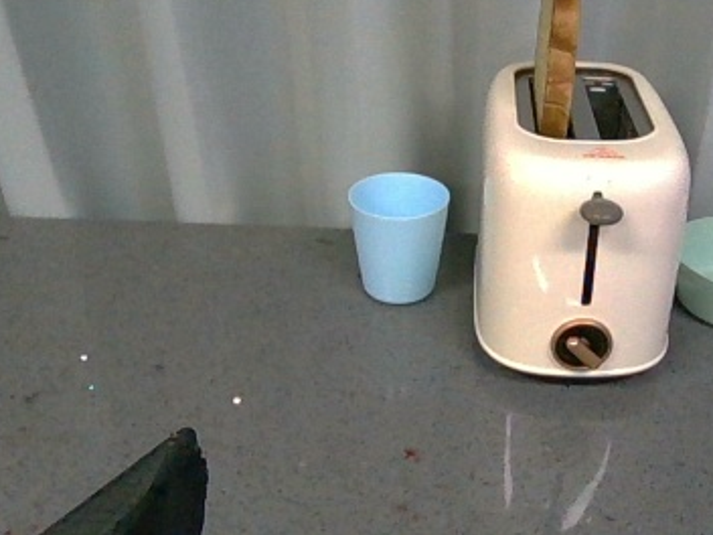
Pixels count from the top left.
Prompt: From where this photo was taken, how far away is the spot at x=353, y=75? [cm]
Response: 66.6

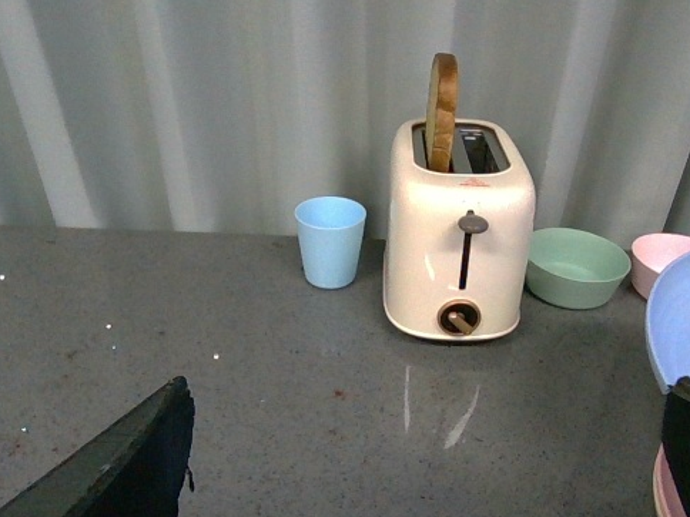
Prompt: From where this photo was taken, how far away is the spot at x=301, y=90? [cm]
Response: 64.1

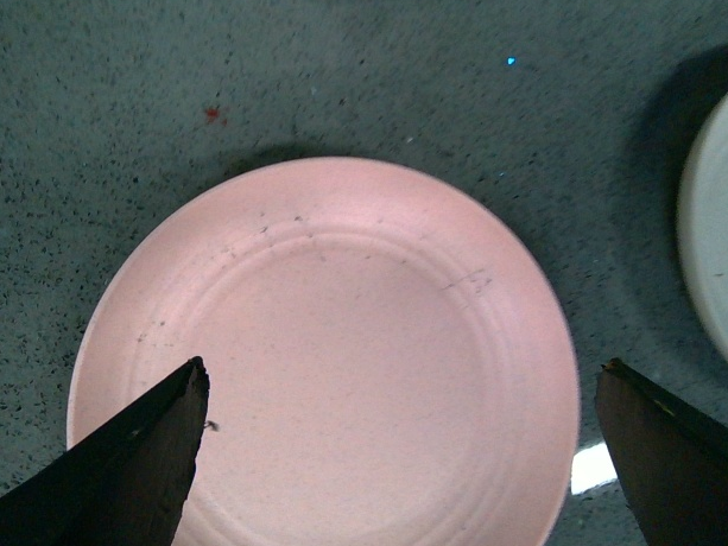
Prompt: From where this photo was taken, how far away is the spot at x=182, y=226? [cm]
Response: 21.1

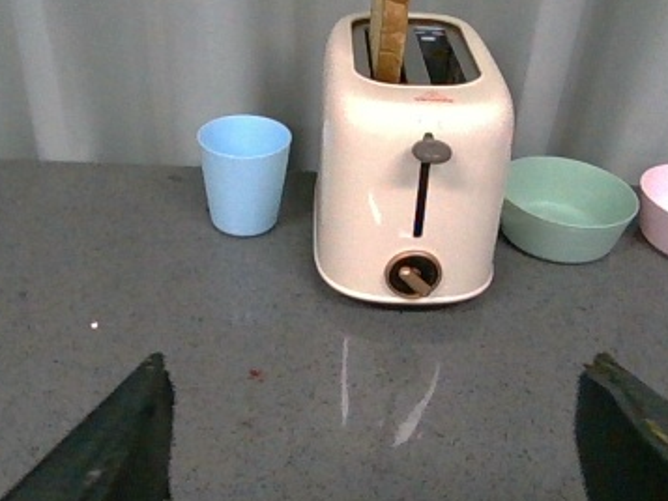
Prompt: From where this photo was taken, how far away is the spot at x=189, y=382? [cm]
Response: 49.5

